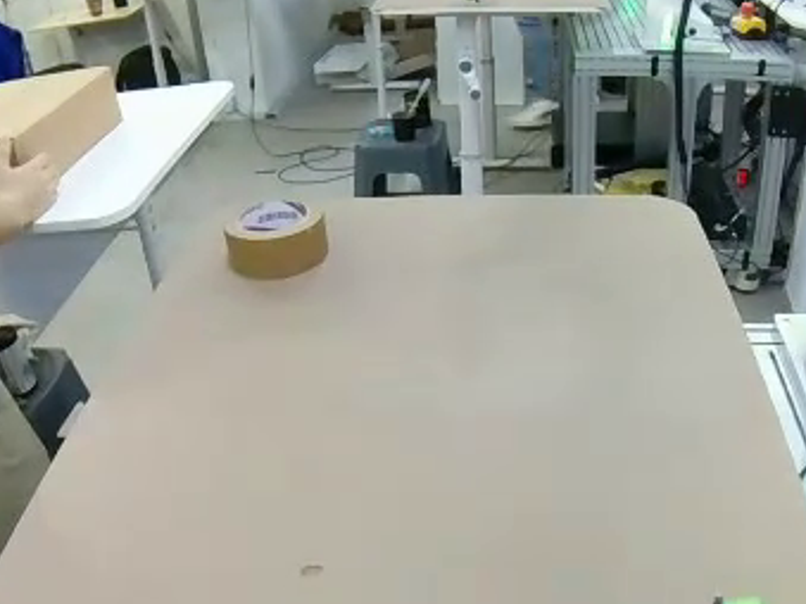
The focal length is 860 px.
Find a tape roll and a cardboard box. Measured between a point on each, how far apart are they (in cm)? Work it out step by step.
Tape roll: at (274, 241), depth ≈ 87.0 cm
Cardboard box: at (58, 115), depth ≈ 123.5 cm
Gap across the image ≈ 48.8 cm
Depth gap = 123.5 − 87.0 = 36.5 cm
Straight-line distance = √(gap across the image² + depth gap²) = √(48.8² + 36.5²) = 60.9 cm
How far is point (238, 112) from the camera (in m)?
3.940
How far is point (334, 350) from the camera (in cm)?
78.0
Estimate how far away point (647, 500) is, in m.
0.598
